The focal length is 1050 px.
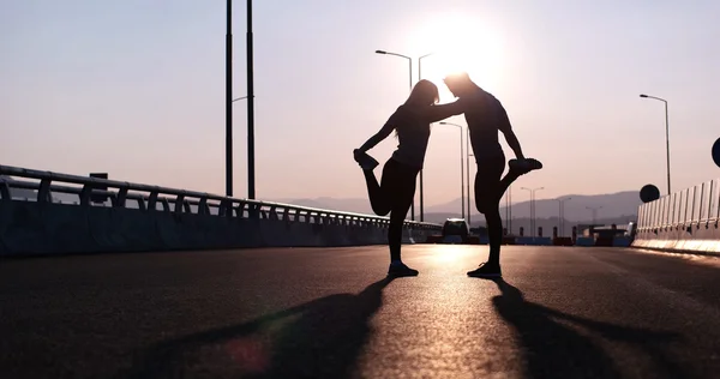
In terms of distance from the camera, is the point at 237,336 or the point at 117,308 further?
the point at 117,308

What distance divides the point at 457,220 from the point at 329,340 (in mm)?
61654

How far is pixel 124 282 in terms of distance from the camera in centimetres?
872

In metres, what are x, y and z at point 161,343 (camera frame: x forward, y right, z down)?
(4.64, -0.88, 0.68)

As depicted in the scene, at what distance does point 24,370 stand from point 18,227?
1063 centimetres

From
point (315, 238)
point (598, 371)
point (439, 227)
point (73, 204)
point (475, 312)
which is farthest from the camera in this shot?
point (439, 227)

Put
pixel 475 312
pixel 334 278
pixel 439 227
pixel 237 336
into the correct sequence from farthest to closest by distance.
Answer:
1. pixel 439 227
2. pixel 334 278
3. pixel 475 312
4. pixel 237 336

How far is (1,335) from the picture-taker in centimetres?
494

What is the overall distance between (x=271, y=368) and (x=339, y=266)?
26.5ft

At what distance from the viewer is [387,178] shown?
32.3 feet

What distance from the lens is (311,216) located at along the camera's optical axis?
3216 cm

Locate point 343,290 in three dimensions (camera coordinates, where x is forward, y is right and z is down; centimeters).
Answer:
(798, -12, 77)

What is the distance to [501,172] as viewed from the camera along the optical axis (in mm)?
9688

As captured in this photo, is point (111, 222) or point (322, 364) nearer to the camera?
point (322, 364)

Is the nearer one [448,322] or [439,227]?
[448,322]

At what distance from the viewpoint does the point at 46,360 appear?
415 cm

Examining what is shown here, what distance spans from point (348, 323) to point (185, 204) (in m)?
15.1

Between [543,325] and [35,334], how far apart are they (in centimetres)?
253

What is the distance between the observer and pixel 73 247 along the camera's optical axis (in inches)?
598

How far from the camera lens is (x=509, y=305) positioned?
674 centimetres

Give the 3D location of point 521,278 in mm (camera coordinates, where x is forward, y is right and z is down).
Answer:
(9828, 1509, 836)

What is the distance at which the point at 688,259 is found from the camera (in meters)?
16.7

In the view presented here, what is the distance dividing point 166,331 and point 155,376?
1.38m
